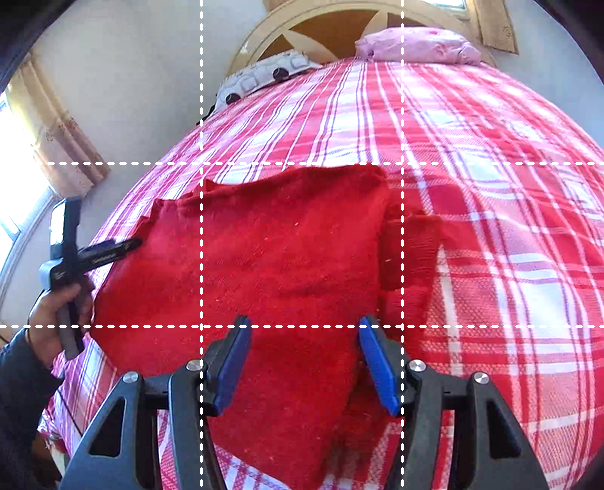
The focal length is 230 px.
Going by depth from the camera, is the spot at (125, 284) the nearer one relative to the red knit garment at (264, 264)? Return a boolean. False
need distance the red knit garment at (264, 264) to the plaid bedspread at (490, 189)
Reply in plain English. Just about 22.3 cm.
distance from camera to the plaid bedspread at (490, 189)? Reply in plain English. It's about 16.2 cm away.
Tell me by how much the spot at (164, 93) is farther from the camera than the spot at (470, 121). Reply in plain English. Looks like 109.2 cm.
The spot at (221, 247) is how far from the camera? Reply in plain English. The depth is 21.1 cm.
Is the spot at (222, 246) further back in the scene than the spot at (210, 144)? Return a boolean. False
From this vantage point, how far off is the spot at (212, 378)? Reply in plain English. I'd say 6.8 cm.
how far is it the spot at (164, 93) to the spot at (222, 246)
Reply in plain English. About 214.1 cm apart.
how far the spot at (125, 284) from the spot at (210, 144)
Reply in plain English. Straight line: 46.6 cm.
